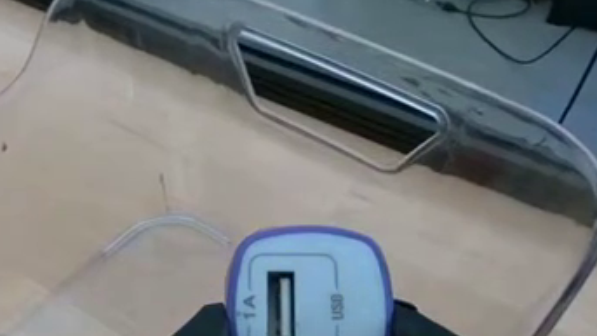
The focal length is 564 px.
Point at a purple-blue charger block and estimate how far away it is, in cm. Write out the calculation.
Position in the image: (310, 309)
Edges: (227, 310), (394, 310)
Apparent size = 394 - 227 = 167 px
Actual size ≈ 2.9 cm
Distance from the camera = focal length * actual size / apparent size = 564 * 2.9 / 167 = 9.8 cm
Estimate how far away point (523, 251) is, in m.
0.25
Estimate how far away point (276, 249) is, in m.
0.10
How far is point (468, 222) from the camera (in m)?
0.26
